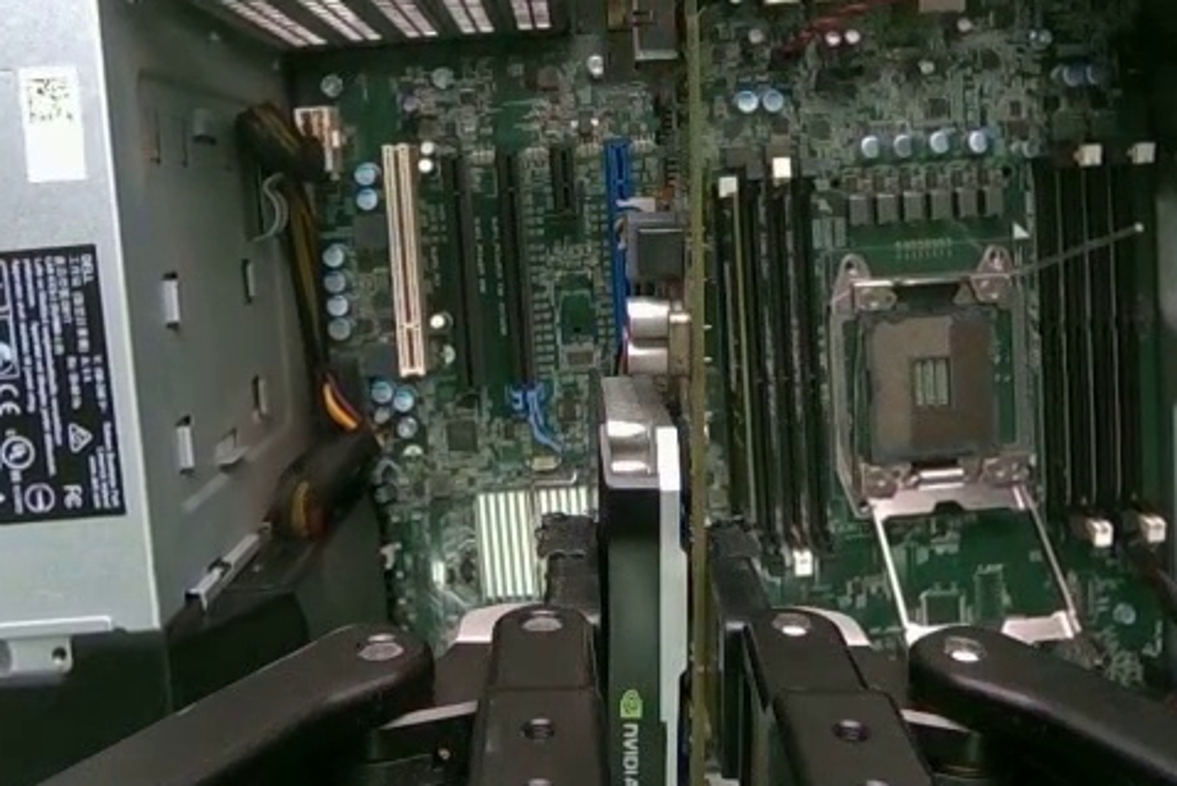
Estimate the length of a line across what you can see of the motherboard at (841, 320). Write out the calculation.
Real size ≈ 31.7 cm
Opposite edges: (332, 340), (1151, 309)
Size in the image = √((1151 - 332)² + (340 - 309)²) = 820 px
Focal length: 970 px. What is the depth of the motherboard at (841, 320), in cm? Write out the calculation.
Depth = focal length × real size / size in the image = 970 × 31.7 / 820 = 37.5 cm
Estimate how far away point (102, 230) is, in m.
0.224
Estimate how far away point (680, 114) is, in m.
0.368
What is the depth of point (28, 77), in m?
0.221
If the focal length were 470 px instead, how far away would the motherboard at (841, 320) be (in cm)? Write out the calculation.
Depth = focal length × real size / size in the image = 470 × 31.7 / 820 = 18.2 cm
